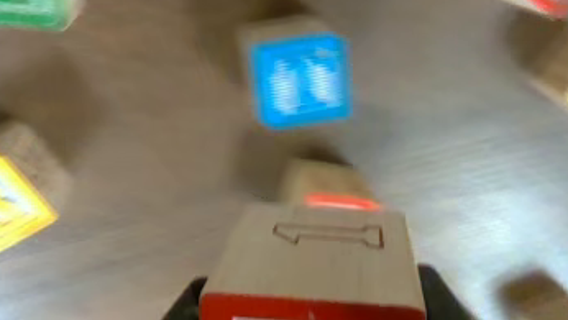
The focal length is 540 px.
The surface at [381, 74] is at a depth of 8.5 in.
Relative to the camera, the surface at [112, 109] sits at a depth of 8.1 in.
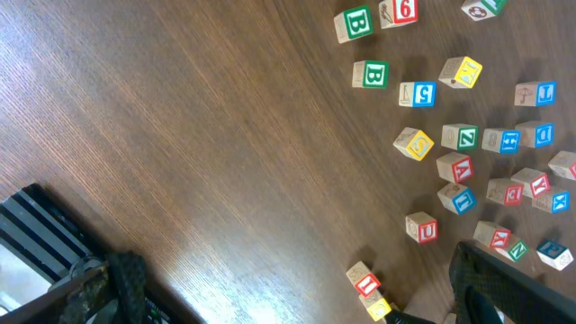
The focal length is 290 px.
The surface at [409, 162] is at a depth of 16.2 in.
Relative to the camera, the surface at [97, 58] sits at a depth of 12.0 in.
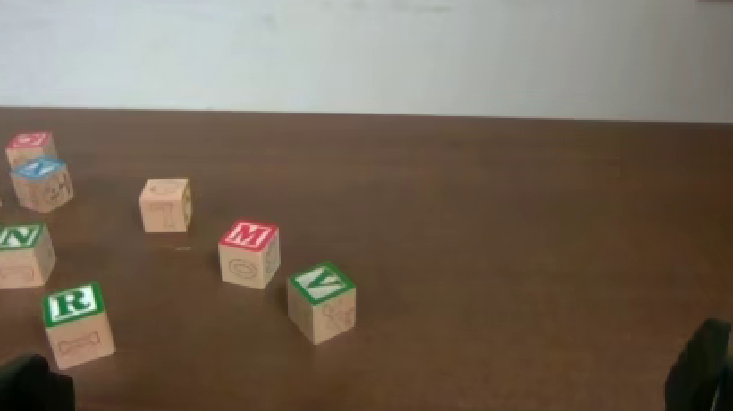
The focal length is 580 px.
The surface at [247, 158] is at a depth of 21.0 in.
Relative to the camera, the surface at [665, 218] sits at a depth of 18.3 in.
